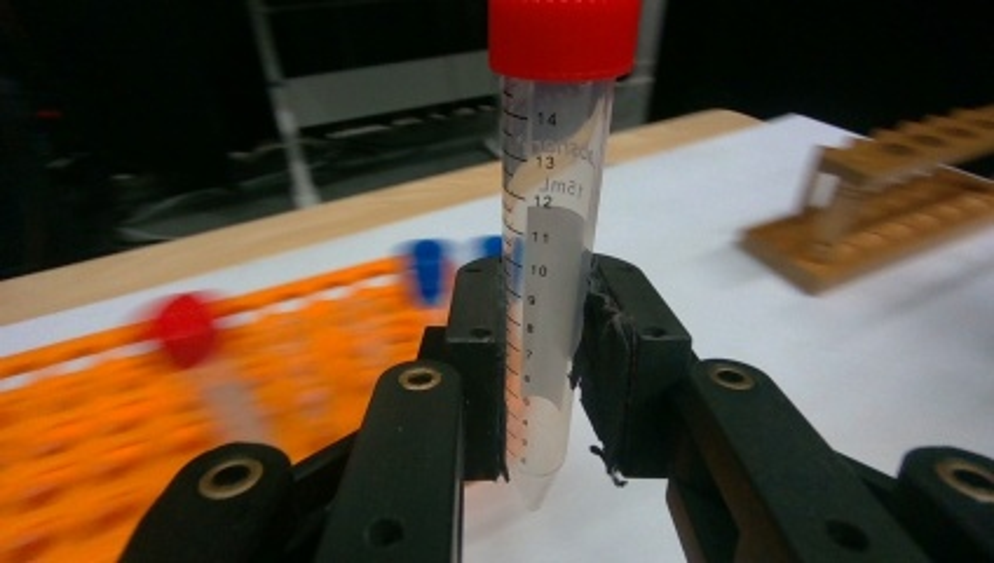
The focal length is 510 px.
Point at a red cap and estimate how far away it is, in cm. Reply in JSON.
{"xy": [561, 41], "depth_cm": 6.4}
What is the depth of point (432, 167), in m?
1.912
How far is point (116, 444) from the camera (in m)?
0.189
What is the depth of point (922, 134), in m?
0.316
